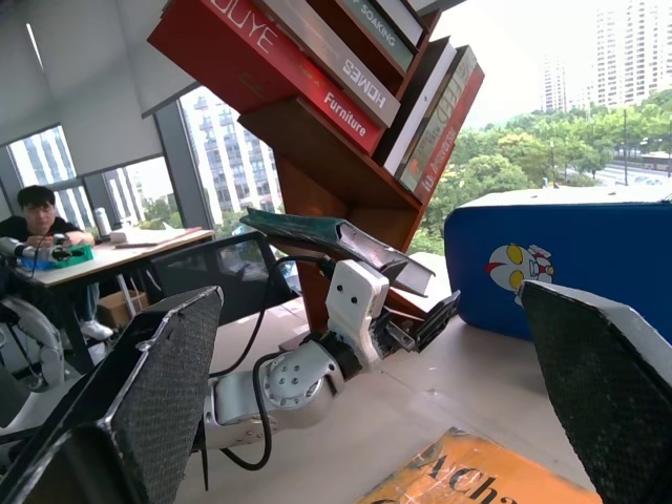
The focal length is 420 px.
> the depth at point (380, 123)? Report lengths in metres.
Approximately 0.456 m
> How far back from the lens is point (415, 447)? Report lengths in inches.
Approximately 14.3 in
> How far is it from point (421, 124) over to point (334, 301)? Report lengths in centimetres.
Approximately 26.5 cm
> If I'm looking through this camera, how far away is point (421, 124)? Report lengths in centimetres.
Approximately 49.8 cm
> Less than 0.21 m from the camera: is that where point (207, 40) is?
Nope
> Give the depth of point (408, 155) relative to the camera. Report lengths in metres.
Approximately 0.492 m
